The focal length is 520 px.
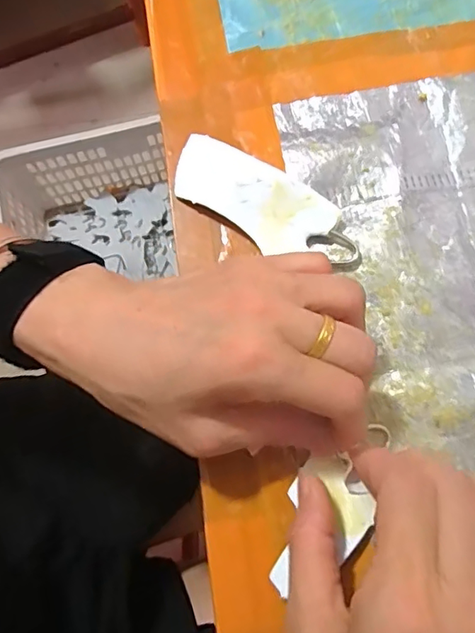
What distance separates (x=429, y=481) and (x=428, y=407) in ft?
0.20

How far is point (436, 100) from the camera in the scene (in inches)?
11.22

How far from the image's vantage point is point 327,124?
0.945 feet

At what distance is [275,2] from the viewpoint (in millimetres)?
310

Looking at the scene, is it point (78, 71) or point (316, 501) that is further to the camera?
point (78, 71)

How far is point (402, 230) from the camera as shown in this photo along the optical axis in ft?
0.89

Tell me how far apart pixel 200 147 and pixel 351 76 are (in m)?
0.10

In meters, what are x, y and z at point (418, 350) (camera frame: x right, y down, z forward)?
(0.093, 0.014, 0.257)

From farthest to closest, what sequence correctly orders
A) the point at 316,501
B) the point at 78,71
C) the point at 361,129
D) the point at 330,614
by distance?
the point at 78,71
the point at 361,129
the point at 316,501
the point at 330,614

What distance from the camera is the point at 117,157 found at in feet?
3.05

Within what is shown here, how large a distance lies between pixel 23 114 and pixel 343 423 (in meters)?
1.18

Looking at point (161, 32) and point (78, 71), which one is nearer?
point (161, 32)

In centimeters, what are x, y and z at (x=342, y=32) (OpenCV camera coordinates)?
(6.7, -18.0, 30.0)

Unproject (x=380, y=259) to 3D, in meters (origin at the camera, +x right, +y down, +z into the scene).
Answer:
(0.078, -0.033, 0.267)

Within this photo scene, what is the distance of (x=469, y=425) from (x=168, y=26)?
11.35 inches

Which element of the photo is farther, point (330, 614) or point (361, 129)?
point (361, 129)

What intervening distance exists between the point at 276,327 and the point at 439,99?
189mm

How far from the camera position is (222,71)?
29.9 cm

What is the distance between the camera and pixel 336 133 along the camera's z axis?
28.5cm

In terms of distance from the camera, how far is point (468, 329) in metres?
0.26

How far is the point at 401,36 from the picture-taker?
29.6 centimetres

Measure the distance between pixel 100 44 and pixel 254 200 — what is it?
3.433 feet

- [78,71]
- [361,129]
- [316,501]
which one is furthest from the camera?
[78,71]
